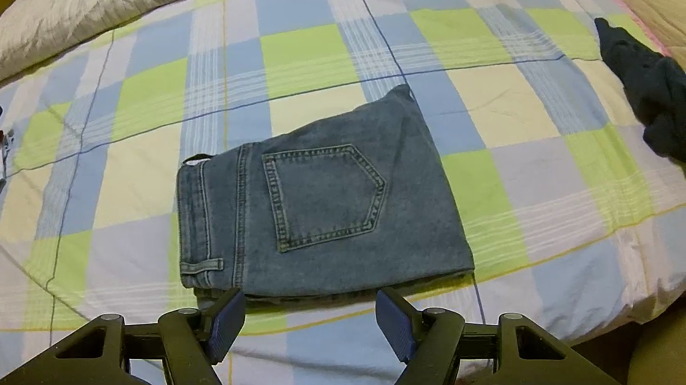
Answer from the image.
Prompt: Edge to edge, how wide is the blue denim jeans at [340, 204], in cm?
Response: 19.5 cm

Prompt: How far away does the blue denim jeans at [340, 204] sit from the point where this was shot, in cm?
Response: 40.8 cm

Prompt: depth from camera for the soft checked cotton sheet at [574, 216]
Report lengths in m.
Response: 0.377 m

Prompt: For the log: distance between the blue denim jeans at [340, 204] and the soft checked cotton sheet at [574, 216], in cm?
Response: 31.6 cm

